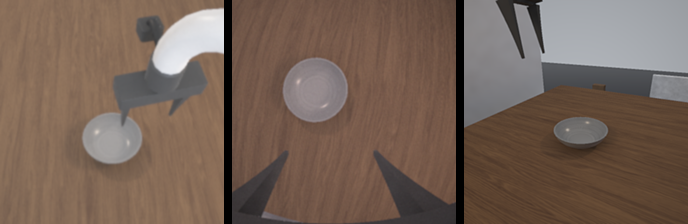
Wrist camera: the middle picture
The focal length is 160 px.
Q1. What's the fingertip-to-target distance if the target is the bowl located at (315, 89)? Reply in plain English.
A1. Distance is 251mm.

